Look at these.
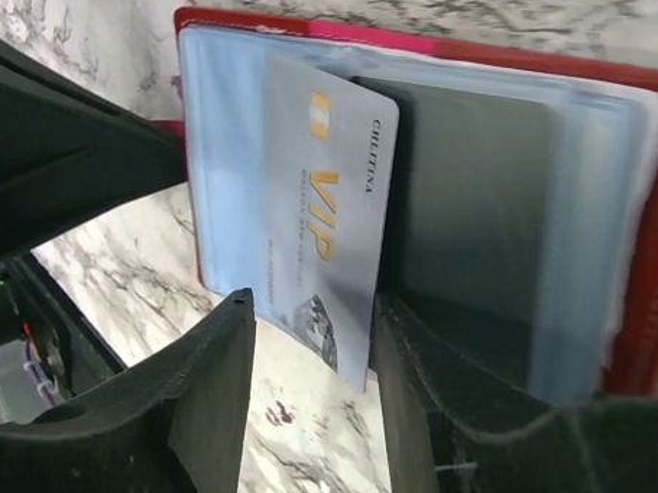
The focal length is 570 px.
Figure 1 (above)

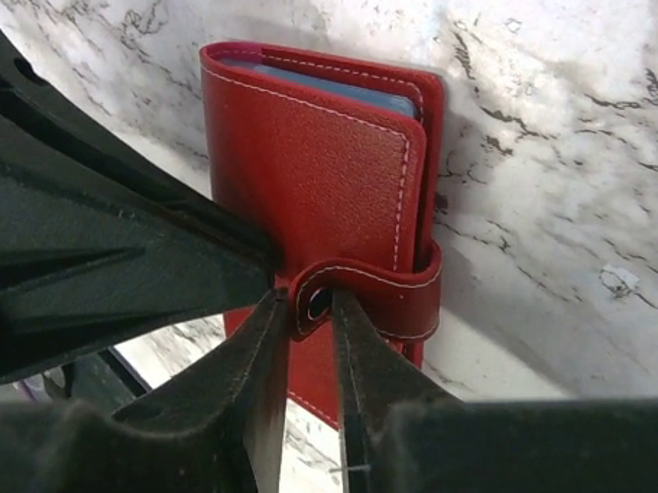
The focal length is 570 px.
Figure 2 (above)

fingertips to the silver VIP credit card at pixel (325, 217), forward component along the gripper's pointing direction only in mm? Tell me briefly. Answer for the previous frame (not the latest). 19 millimetres ahead.
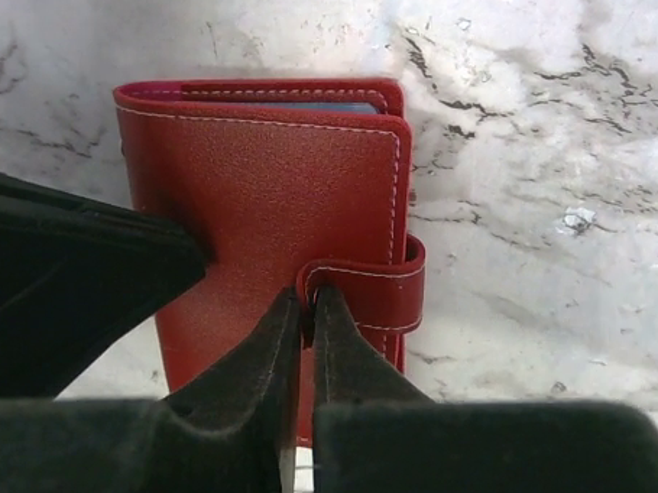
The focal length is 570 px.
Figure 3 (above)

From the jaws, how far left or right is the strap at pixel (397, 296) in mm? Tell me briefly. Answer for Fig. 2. Best guess: 21 millimetres right.
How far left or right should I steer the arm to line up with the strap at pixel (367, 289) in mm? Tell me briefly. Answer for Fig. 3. 14 millimetres right.
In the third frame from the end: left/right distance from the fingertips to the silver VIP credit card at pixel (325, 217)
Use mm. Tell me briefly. I'd say 3 millimetres right.
